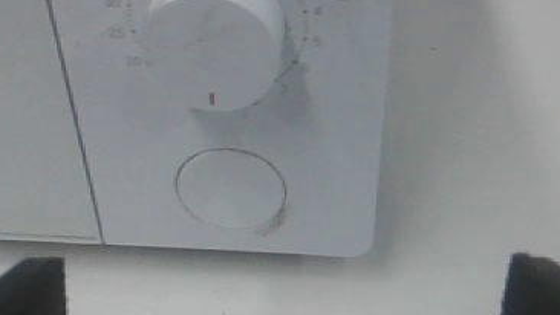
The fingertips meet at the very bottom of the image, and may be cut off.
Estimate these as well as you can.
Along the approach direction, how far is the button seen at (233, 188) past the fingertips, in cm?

approx. 12.0 cm

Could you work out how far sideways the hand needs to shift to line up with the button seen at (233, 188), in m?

left 0.013 m

